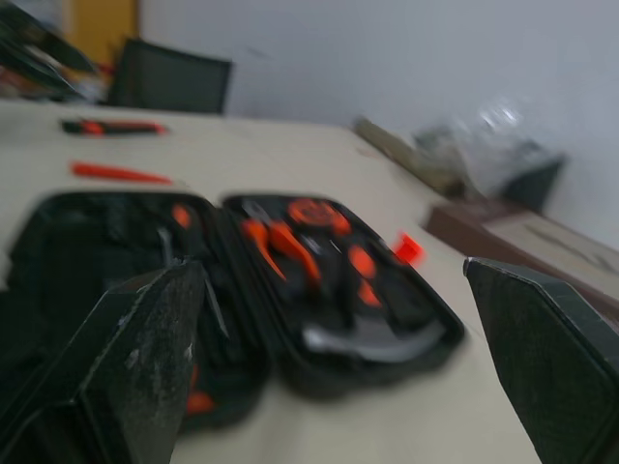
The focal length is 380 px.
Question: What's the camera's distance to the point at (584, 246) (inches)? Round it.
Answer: The depth of the point at (584, 246) is 18 inches.

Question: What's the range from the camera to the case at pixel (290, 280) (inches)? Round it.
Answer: Along the camera's viewing axis, the case at pixel (290, 280) is 12 inches out.

